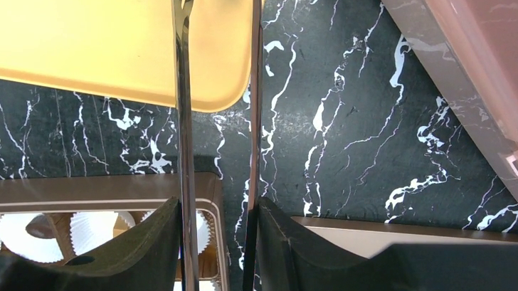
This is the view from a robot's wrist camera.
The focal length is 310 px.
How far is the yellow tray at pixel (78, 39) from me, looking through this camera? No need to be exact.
Roughly 258 millimeters.

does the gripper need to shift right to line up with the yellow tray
nope

